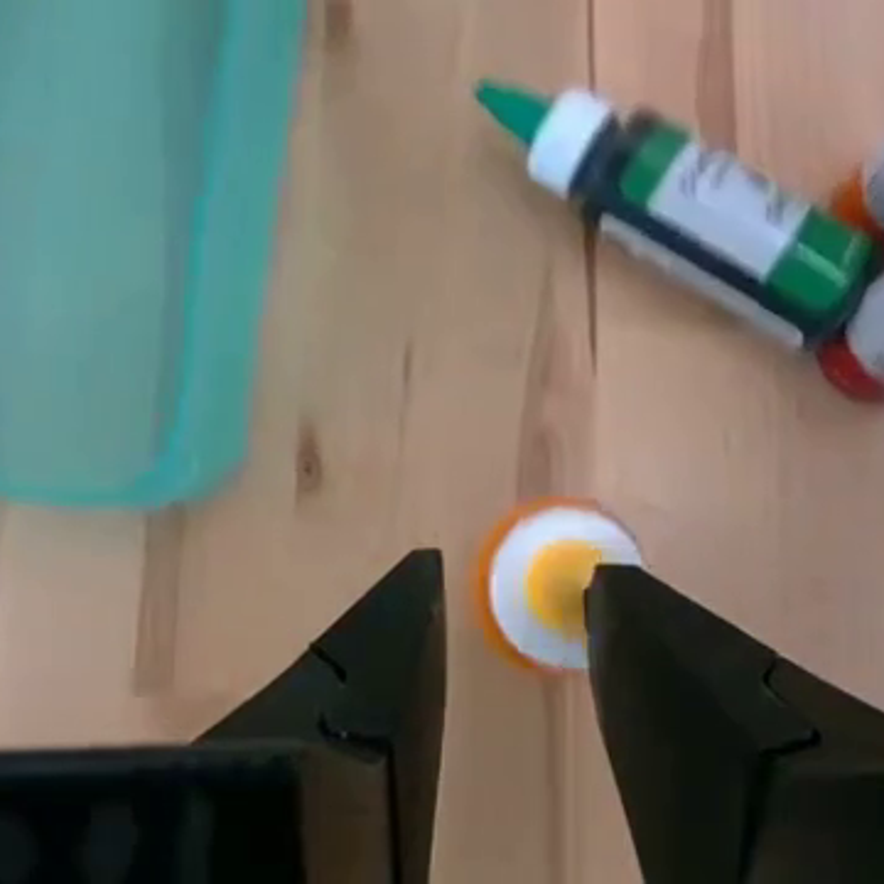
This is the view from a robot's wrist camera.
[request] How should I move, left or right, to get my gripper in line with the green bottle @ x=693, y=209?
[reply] I'm going with right.
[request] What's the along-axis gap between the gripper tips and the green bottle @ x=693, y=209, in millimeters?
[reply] That'd be 120 mm.
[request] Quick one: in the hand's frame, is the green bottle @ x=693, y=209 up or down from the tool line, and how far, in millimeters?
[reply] Move 43 mm up.
